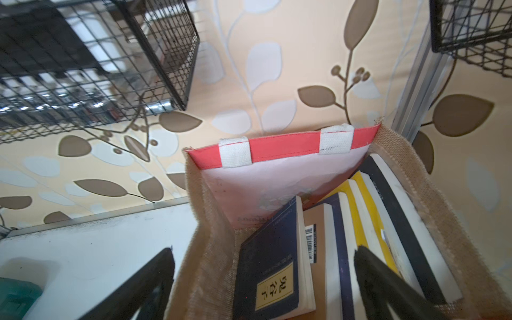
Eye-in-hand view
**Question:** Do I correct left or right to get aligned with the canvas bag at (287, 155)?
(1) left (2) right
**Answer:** 2

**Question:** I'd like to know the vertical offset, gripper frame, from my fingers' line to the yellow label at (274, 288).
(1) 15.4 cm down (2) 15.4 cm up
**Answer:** 1

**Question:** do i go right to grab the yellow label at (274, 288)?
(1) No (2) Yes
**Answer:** 2

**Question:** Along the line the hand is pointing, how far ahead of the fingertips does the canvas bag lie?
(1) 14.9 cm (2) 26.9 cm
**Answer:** 1

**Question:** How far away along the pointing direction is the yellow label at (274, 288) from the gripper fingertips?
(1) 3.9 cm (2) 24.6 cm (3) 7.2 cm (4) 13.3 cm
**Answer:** 3

